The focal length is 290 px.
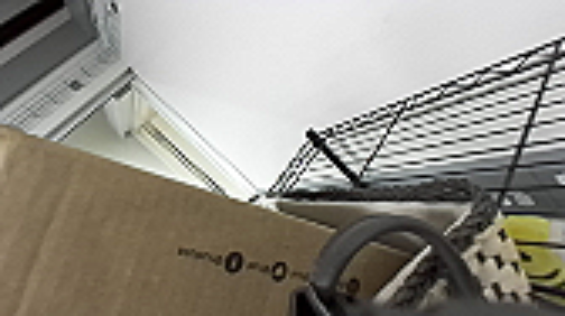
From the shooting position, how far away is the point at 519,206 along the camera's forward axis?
21.80 inches

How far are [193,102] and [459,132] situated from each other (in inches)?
41.08

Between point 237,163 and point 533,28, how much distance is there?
51.68 inches

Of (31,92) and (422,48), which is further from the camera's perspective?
(31,92)

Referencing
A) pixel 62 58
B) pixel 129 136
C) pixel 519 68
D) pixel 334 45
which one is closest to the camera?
pixel 519 68

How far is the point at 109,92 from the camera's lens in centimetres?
140.4

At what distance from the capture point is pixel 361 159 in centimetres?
87.5

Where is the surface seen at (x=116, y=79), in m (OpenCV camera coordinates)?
(-0.760, -0.392, 1.404)

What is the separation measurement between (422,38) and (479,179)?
31.7cm

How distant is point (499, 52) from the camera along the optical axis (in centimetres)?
43.6

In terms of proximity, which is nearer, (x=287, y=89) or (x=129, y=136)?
(x=287, y=89)

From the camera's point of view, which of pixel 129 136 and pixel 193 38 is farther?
pixel 129 136

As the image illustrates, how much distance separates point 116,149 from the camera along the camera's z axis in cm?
248.9

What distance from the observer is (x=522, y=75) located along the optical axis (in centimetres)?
45.1

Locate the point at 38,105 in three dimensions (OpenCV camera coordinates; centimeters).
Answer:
(-100.6, -23.4, 124.5)

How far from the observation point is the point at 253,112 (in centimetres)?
104.5

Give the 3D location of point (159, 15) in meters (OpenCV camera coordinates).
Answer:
(-0.369, -0.469, 0.942)

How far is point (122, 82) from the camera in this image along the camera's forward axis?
144.2cm

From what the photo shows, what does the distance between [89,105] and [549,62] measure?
1.566 metres

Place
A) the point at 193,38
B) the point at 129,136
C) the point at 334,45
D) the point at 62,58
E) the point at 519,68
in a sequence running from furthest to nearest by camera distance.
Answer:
the point at 129,136 > the point at 62,58 > the point at 193,38 > the point at 334,45 > the point at 519,68

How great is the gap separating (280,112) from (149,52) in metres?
0.652

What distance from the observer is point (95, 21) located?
121.9 centimetres

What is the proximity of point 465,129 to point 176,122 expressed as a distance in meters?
1.341
